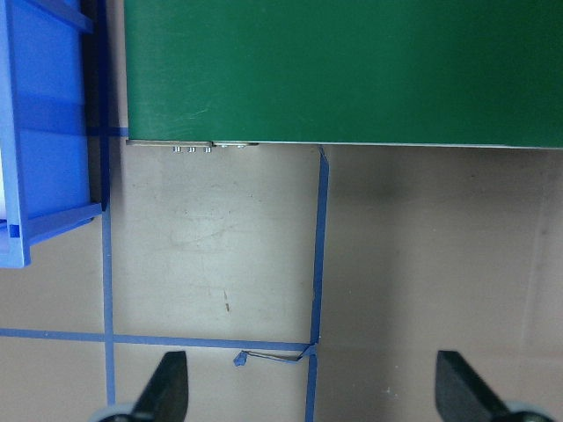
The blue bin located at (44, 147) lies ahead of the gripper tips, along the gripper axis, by 21.0 cm.
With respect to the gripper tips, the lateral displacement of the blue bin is 22.6 cm left.
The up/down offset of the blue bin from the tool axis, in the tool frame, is 9.2 cm up.
